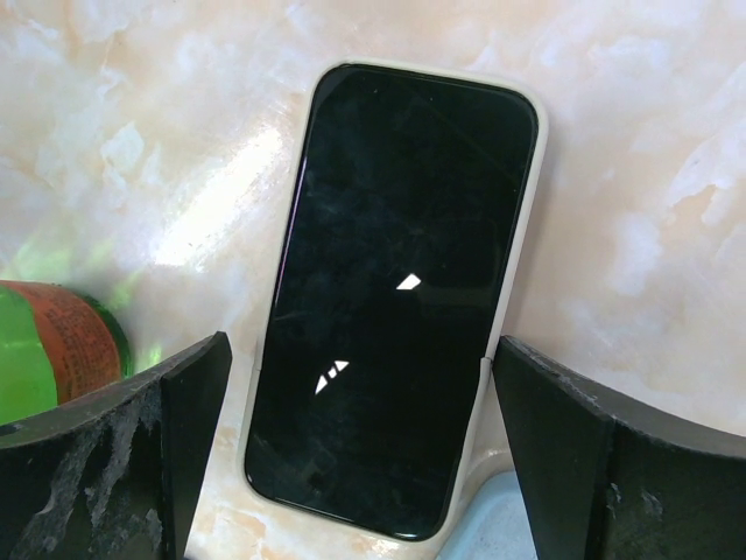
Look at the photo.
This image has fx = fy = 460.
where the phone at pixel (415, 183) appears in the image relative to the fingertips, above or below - above
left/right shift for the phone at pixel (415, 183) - right: 1.7 cm
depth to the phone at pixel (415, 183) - 14.1 cm
